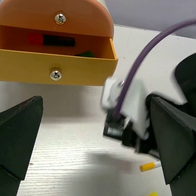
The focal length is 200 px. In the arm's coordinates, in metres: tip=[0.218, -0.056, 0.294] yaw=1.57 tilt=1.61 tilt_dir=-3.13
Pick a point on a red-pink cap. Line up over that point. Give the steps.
Red-pink cap: at (35, 38)
Spot straight below the gripper: (56, 187)
Error right in the picture ≈ -0.099 m
Error up in the picture ≈ 0.259 m
Picture right, in the arm's axes = (cos(yaw), sin(yaw)) = (cos(1.57), sin(1.57)) = (0.001, 1.000)
Picture up, in the arm's axes = (-sin(yaw), cos(yaw)) = (-1.000, 0.001)
Move = error right × picture right + error up × picture up = -0.099 × (0.001, 1.000) + 0.259 × (-1.000, 0.001) = (-0.259, -0.099) m
New position = tip + move = (0.218, -0.056) + (-0.259, -0.099) = (-0.041, -0.155) m
Length of the move = √((-0.259)² + (-0.099)²) = 0.277 m
Already lined up (within 0.02 m)? 0.277 ≥ 0.02, so no
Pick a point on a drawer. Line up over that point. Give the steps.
Drawer: at (23, 64)
Spot straight below the gripper: (56, 187)
Error right in the picture ≈ -0.095 m
Error up in the picture ≈ 0.149 m
Picture right, in the arm's axes = (cos(yaw), sin(yaw)) = (cos(1.57), sin(1.57)) = (0.001, 1.000)
Picture up, in the arm's axes = (-sin(yaw), cos(yaw)) = (-1.000, 0.001)
Move = error right × picture right + error up × picture up = -0.095 × (0.001, 1.000) + 0.149 × (-1.000, 0.001) = (-0.149, -0.095) m
New position = tip + move = (0.218, -0.056) + (-0.149, -0.095) = (0.069, -0.151) m
Length of the move = √((-0.149)² + (-0.095)²) = 0.177 m
Already lined up (within 0.02 m)? 0.177 ≥ 0.02, so no
